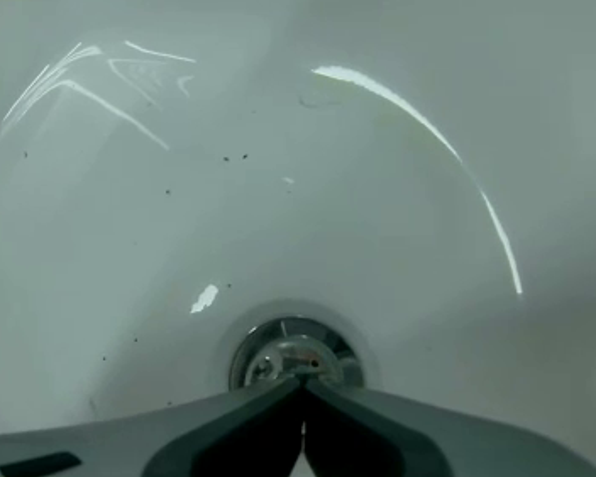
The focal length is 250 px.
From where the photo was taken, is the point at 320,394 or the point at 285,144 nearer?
the point at 320,394

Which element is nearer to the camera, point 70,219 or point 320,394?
point 320,394

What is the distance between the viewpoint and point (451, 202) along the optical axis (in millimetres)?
135

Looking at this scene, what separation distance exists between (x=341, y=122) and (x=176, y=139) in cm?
11.9

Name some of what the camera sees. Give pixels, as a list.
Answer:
- chrome drain stopper [292,356]

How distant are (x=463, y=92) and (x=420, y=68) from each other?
0.104ft

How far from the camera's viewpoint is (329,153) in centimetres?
15.0

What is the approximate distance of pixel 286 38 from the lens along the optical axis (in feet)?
0.536

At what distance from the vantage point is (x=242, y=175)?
0.161 m

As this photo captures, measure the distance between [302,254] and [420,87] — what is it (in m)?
0.132

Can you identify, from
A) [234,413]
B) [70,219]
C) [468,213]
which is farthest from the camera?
[70,219]

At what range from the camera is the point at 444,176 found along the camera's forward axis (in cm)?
13.9

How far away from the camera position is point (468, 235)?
0.430 feet

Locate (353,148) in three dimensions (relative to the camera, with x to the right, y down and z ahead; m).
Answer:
(0.033, -0.055, 0.150)

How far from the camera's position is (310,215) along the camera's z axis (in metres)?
0.146

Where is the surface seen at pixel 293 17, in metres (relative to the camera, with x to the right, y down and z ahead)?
(-0.004, -0.168, 0.162)

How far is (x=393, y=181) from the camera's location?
143 millimetres

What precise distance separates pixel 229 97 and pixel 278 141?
0.058 meters
